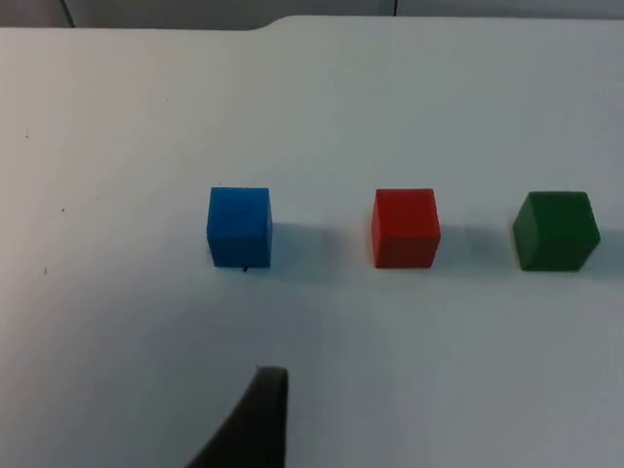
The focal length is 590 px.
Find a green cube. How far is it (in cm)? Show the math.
Position in the image: (556, 229)
Opposite edges: (513, 231), (598, 231)
Size in the image = 598 - 513 = 85 px
Physical size: about 7.0 cm
Depth = focal length * physical size / size in the image = 590 * 7.0 / 85 = 48.6 cm
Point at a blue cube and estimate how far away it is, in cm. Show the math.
Position in the image: (239, 229)
Opposite edges: (238, 266), (240, 188)
Size in the image = sqrt((240 - 238)^2 + (266 - 188)^2) = 78 px
Physical size: about 6.8 cm
Depth = focal length * physical size / size in the image = 590 * 6.8 / 78 = 51.4 cm
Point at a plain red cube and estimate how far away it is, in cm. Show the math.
Position in the image: (406, 224)
Opposite edges: (406, 189), (406, 267)
Size in the image = 267 - 189 = 78 px
Physical size: about 6.7 cm
Depth = focal length * physical size / size in the image = 590 * 6.7 / 78 = 50.7 cm
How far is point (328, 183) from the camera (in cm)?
57.2
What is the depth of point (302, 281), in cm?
51.6
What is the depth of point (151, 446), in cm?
44.3
